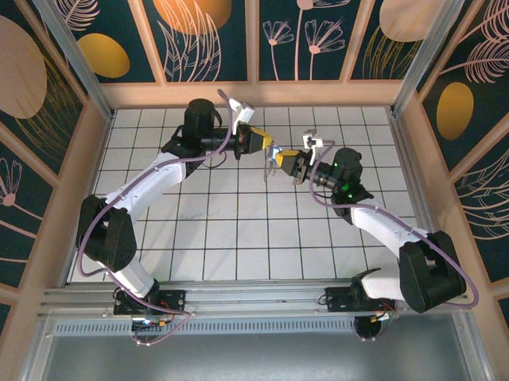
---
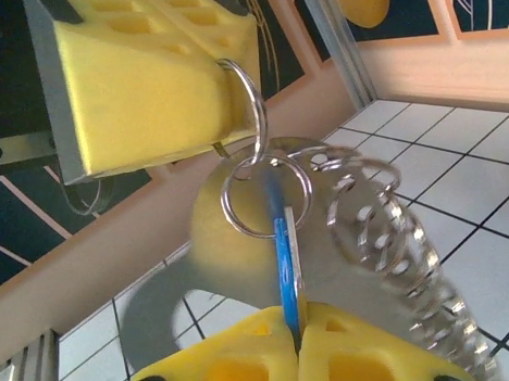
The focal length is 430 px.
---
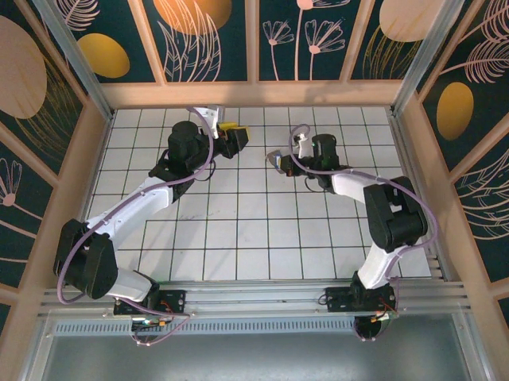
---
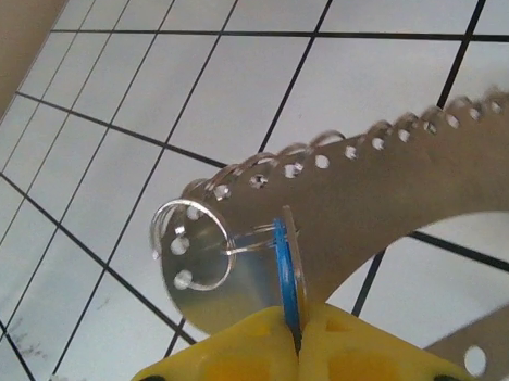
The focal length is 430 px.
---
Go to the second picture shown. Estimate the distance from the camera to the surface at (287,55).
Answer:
about 80.0 cm
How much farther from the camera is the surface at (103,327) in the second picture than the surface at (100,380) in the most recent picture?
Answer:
38.5 cm
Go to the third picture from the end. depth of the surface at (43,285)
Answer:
about 73.7 cm
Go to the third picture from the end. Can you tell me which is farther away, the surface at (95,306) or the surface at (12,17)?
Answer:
the surface at (95,306)
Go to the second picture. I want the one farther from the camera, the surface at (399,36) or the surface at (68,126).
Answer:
the surface at (399,36)
